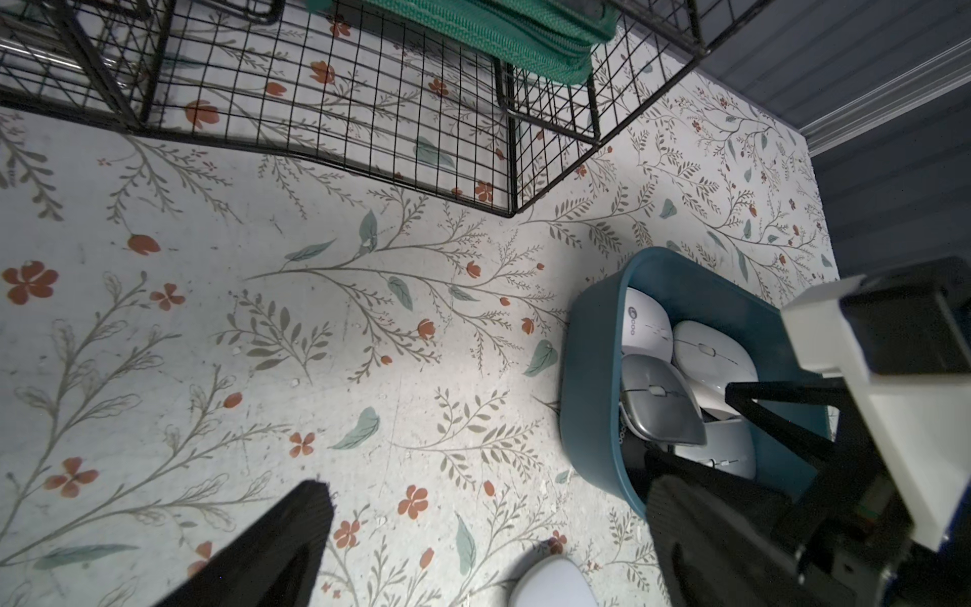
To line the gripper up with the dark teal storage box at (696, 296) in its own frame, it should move 18.0 centimeters to the right and 3.7 centimeters down.
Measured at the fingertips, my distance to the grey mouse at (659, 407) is 17.3 centimeters.
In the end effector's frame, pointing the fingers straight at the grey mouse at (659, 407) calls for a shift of 11.6 centimeters to the right and 7.1 centimeters down.
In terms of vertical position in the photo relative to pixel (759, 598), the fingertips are further up.
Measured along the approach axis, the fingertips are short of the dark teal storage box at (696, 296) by 19.6 centimeters.
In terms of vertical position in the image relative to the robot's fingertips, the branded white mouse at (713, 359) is further up.
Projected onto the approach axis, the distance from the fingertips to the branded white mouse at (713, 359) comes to 17.7 centimeters.
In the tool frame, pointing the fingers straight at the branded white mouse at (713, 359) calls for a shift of 19.8 centimeters to the right and 8.4 centimeters down.
